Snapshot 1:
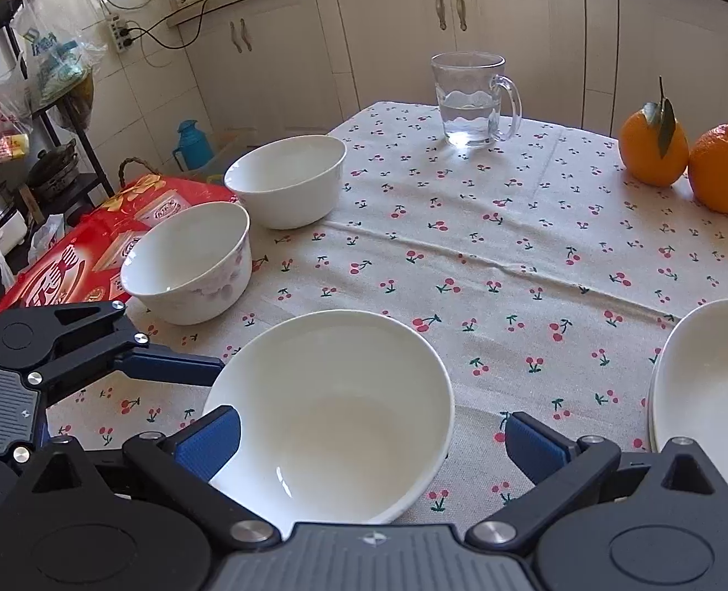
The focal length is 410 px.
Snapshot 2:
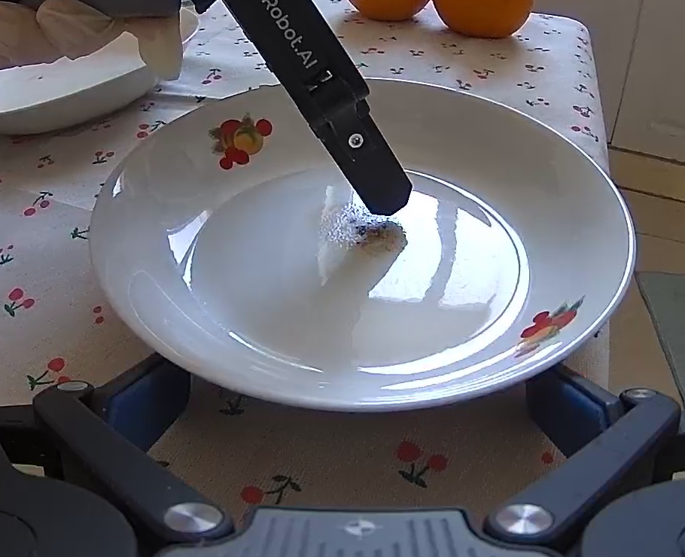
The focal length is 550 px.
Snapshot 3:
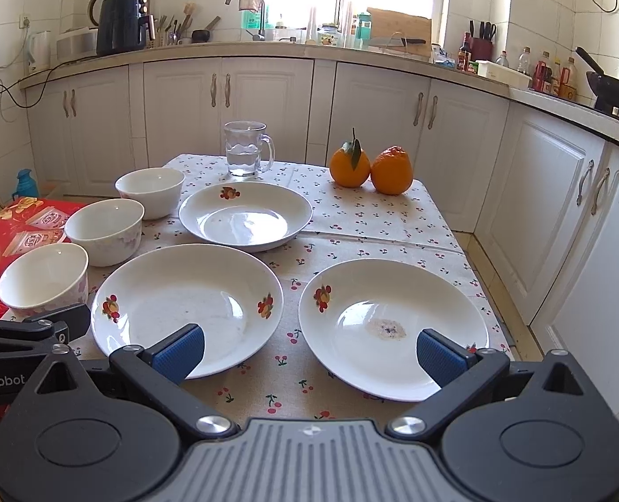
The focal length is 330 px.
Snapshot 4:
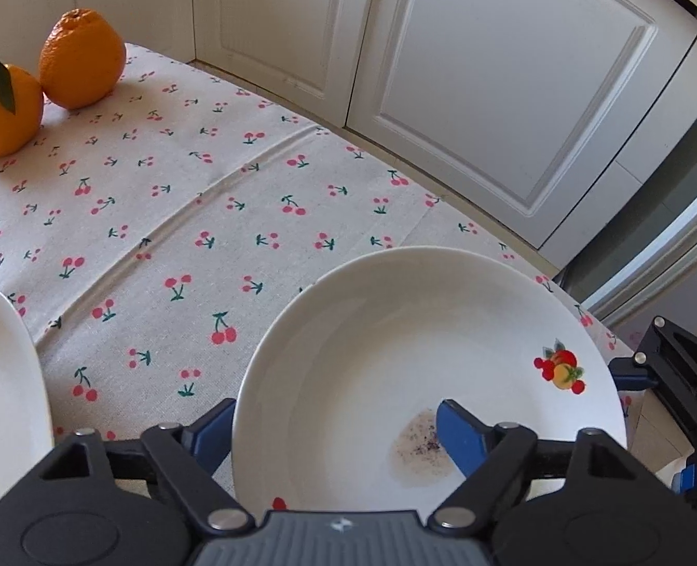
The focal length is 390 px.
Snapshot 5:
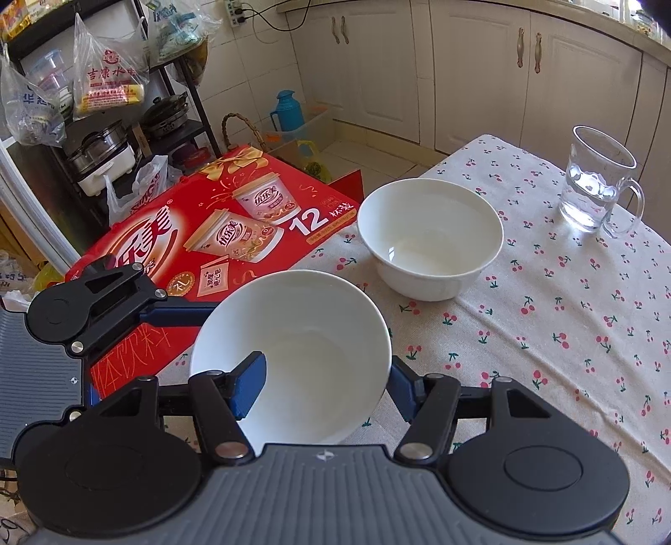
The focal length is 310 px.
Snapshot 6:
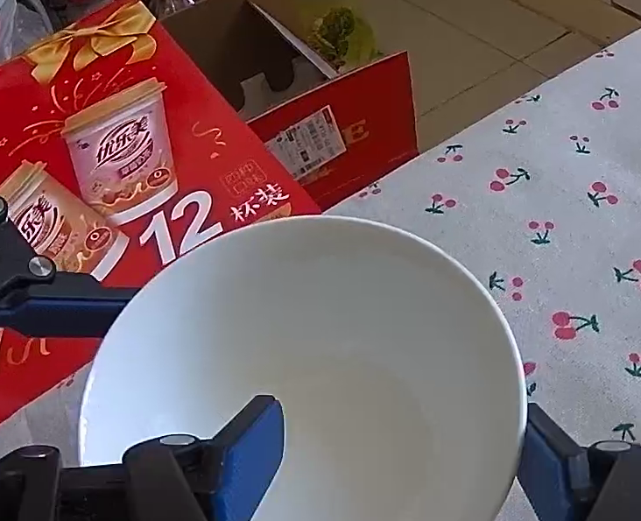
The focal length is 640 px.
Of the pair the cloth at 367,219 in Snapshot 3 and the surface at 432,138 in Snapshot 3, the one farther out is the surface at 432,138 in Snapshot 3.
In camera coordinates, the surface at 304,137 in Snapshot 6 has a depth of 0.700 meters.
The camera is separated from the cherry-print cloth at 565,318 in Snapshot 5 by 0.203 meters.
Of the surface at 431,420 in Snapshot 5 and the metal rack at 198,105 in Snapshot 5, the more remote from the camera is the metal rack at 198,105 in Snapshot 5.
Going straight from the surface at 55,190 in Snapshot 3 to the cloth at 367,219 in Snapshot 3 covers 1.747 meters.
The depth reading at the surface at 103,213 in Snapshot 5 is 1.019 meters.
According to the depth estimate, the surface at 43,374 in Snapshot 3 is 0.059 meters from the camera.
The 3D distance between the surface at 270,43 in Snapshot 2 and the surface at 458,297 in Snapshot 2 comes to 0.091 meters.
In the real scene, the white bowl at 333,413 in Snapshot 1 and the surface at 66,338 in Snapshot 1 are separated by 0.141 meters, point to point.
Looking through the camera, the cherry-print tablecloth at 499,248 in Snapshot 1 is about 0.303 meters away.
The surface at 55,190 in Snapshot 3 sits 1.399 meters from the camera.
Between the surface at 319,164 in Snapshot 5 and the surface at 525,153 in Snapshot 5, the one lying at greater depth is the surface at 319,164 in Snapshot 5.
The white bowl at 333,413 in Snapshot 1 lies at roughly 0.178 meters from the camera.
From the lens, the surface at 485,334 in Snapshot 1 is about 0.245 meters away.
